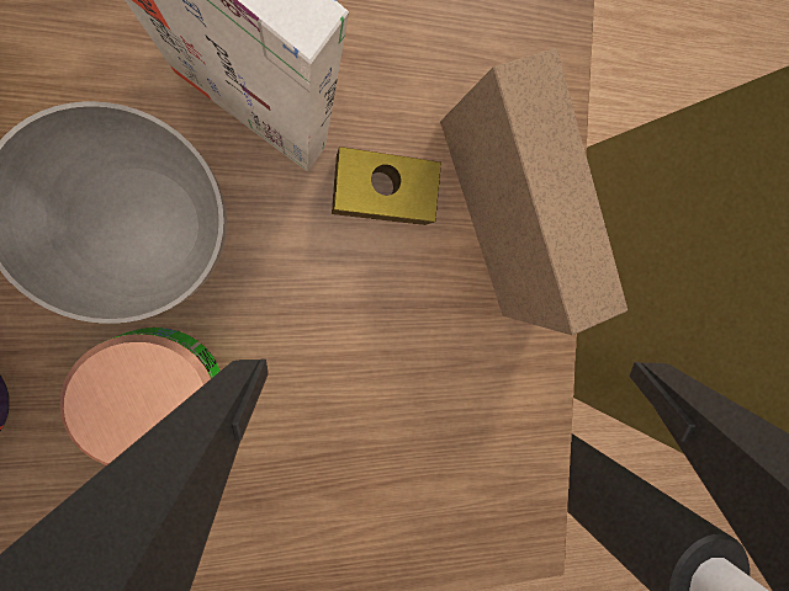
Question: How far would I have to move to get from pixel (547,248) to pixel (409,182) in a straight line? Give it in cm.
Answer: Around 10 cm.

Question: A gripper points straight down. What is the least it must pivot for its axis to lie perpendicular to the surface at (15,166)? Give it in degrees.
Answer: Around 82 degrees.

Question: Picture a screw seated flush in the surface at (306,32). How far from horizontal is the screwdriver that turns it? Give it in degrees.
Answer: Around 90 degrees.

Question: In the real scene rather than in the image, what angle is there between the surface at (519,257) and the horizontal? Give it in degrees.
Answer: Around 90 degrees.

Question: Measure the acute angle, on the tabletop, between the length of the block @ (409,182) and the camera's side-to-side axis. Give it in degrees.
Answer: Around 5 degrees.

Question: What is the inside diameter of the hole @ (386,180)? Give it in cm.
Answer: Around 2 cm.

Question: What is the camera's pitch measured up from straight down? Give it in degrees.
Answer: Around 13 degrees.

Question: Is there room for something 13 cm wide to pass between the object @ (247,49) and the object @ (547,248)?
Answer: No.

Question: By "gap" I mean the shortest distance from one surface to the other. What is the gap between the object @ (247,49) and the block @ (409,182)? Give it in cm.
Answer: Around 1 cm.

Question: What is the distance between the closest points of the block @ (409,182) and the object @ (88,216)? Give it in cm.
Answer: Around 7 cm.

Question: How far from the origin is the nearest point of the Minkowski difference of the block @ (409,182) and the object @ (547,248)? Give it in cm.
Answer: Around 2 cm.

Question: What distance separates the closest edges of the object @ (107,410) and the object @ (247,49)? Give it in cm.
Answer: Around 14 cm.

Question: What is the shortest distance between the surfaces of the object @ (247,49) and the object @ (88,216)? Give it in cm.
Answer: Around 3 cm.

